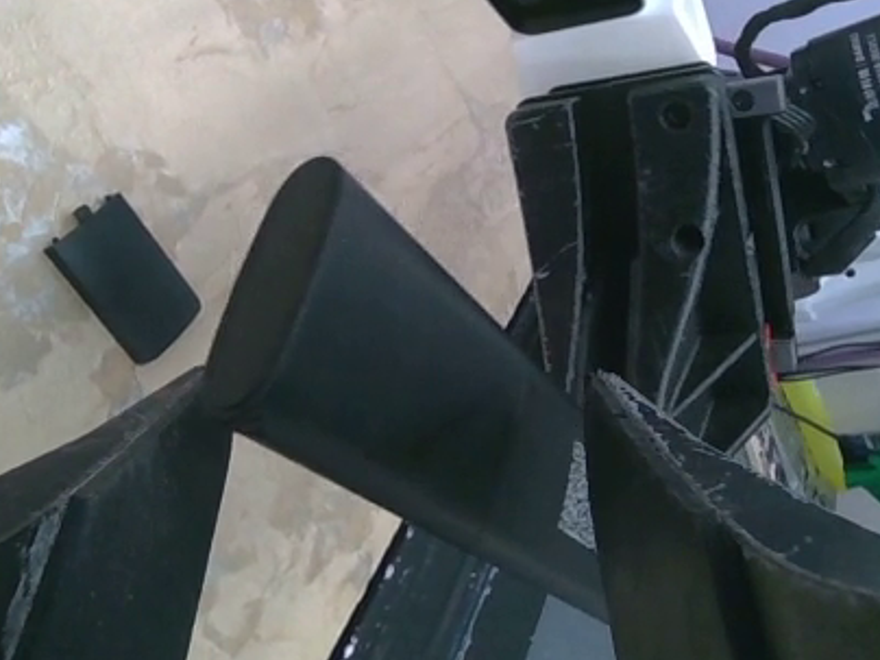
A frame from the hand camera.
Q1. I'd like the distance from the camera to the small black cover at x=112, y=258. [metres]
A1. Roughly 0.309m.

